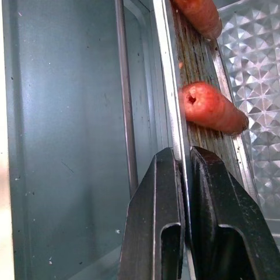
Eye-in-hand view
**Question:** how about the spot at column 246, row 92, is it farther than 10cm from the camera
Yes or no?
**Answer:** Yes.

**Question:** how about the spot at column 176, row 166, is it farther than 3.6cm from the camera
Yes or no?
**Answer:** Yes.

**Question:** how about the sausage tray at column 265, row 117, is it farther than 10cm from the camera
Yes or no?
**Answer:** Yes.

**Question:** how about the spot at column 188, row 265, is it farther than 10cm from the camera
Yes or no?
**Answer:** No.

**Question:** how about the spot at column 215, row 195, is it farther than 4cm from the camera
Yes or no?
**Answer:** Yes.

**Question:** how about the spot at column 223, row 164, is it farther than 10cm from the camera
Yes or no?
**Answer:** No.

